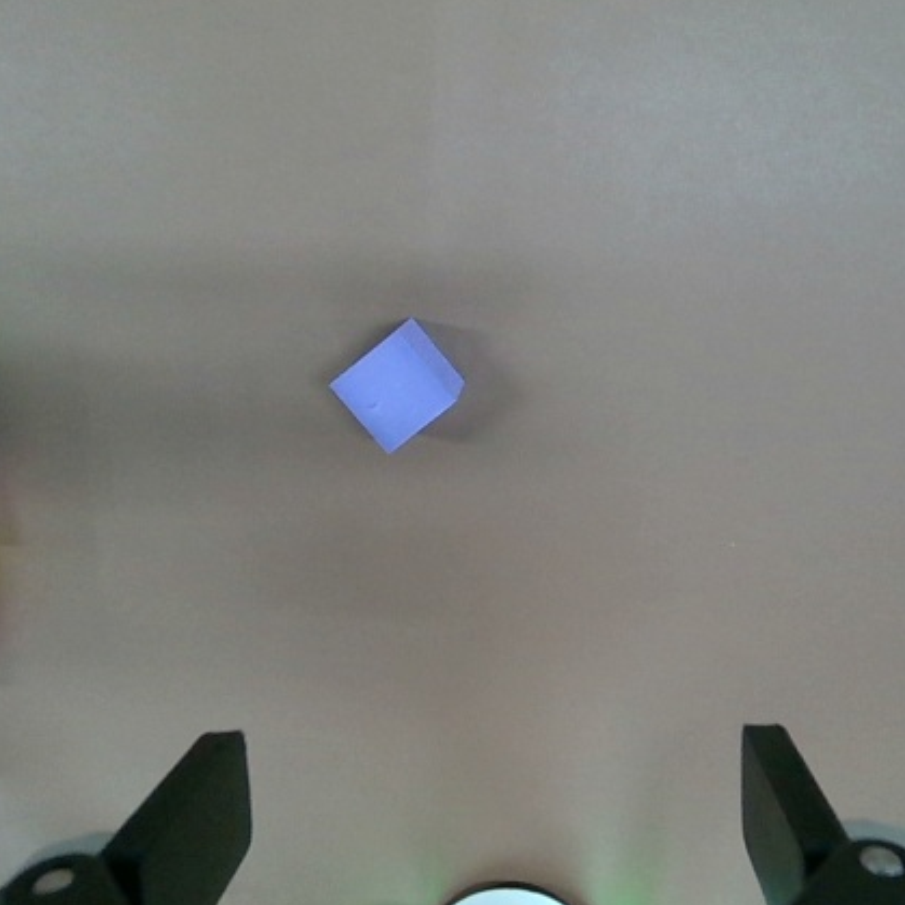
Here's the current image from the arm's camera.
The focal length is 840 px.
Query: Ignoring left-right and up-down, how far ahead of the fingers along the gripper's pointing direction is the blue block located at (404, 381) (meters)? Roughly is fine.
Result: 0.39 meters
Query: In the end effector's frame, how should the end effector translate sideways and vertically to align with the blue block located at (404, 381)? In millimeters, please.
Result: 81 millimeters to the left; 52 millimeters up
